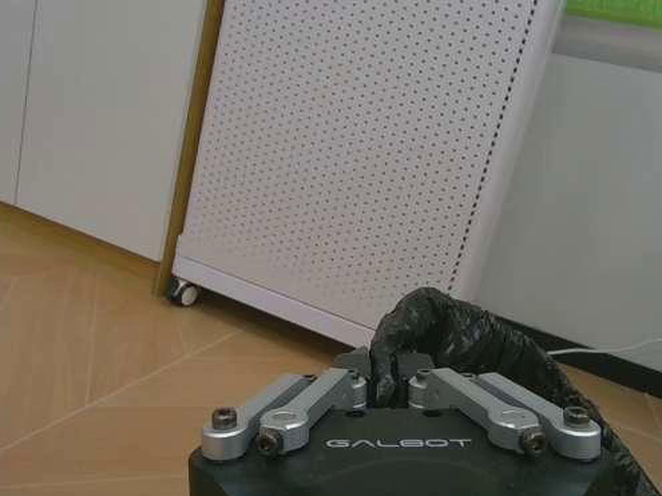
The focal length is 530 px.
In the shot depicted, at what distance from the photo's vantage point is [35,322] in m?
0.869

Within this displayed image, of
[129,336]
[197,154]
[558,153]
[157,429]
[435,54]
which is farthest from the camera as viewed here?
[558,153]

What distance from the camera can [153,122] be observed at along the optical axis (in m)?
1.006

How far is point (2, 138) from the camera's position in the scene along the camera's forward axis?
115.8 cm

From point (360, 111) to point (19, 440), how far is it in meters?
0.646

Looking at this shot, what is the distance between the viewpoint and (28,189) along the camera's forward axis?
1.150 m

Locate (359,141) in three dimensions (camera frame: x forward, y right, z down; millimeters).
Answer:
(869, 47, -176)

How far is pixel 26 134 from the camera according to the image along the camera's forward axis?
113.0 cm

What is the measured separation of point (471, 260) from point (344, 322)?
0.245 m

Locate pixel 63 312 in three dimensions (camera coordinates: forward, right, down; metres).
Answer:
(0.926, -0.459, 0.111)

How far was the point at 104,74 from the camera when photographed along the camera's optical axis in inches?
40.63

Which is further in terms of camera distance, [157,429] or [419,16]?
[419,16]

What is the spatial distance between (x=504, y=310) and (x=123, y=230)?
889 mm

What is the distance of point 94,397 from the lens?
0.717m

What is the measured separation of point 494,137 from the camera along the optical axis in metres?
0.792

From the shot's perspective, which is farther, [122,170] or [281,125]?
[122,170]

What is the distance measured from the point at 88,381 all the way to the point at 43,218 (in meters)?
0.582

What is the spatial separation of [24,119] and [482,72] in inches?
36.79

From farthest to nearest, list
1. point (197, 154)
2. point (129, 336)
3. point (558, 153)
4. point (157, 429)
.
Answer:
point (558, 153) > point (197, 154) > point (129, 336) > point (157, 429)

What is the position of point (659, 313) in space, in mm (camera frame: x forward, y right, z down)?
(1147, 738, 147)

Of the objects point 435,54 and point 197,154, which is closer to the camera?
point 435,54

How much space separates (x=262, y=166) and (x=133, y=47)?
34.5 cm

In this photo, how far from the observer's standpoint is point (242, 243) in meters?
0.983
